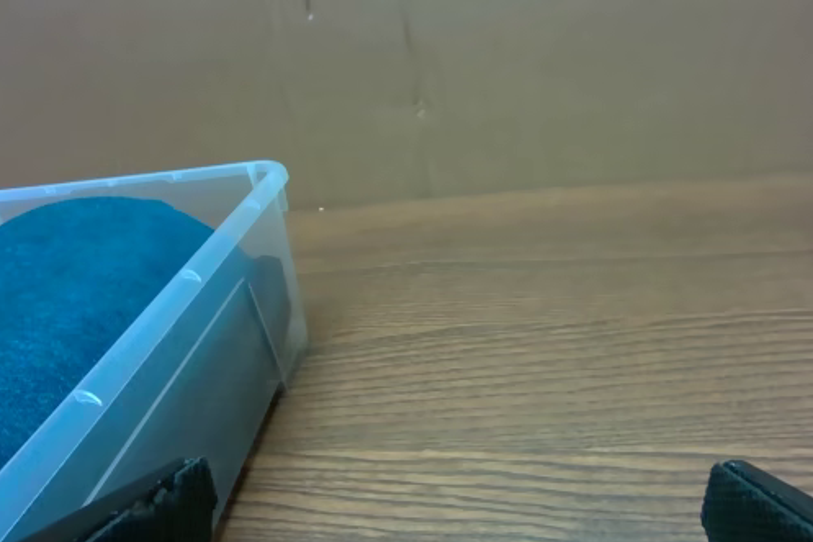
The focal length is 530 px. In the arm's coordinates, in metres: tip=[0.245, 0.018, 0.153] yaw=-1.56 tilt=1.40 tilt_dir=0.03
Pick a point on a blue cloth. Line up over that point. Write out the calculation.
Blue cloth: at (49, 285)
Going straight down, the gripper lands: below the picture
Offset right in the picture ≈ -0.212 m
Offset up in the picture ≈ 0.161 m
Picture right, in the arm's axes = (cos(yaw), sin(yaw)) = (cos(-1.56), sin(-1.56)) = (0.011, -1.000)
Picture up, in the arm's axes = (-sin(yaw), cos(yaw)) = (1.000, 0.011)
Move = offset right × picture right + offset up × picture up = -0.212 × (0.011, -1.000) + 0.161 × (1.000, 0.011) = (0.159, 0.214) m
Goal = tip + move = (0.245, 0.018) + (0.159, 0.214) = (0.404, 0.232) m
Length of the move = √(0.159² + 0.214²) = 0.267 m
Lined up to begin with (within 0.02 m)? 0.267 ≥ 0.02, so no
